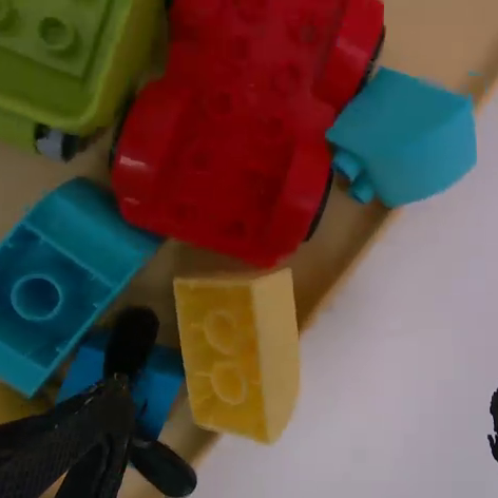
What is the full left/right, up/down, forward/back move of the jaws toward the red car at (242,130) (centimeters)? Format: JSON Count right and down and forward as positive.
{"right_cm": -1.9, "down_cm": -5.2, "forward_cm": 4.7}
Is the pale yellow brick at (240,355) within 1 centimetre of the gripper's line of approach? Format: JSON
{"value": false}
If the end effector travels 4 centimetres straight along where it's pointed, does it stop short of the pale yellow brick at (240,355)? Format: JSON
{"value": false}
